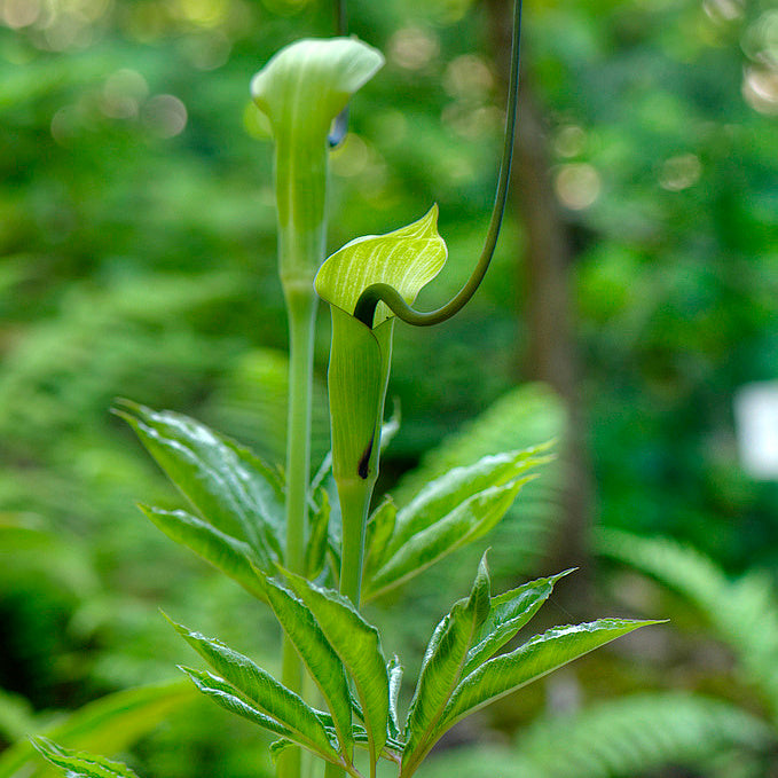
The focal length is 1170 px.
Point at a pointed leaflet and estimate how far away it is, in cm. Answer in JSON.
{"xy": [533, 662], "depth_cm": 38.7}
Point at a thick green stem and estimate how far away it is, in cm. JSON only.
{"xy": [353, 533], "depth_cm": 42.6}
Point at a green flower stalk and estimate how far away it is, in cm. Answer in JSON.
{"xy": [367, 364], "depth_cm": 40.8}
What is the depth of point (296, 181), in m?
0.48
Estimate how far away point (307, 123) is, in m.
0.47
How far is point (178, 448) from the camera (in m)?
0.48
